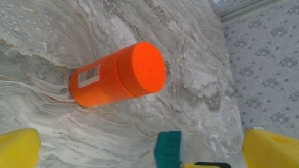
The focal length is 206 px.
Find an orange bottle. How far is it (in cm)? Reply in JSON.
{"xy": [116, 74], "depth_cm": 19.2}
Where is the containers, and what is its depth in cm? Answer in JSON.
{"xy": [169, 160], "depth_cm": 16.8}
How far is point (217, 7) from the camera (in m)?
0.80
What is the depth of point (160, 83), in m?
0.20
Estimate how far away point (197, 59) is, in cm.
53.5
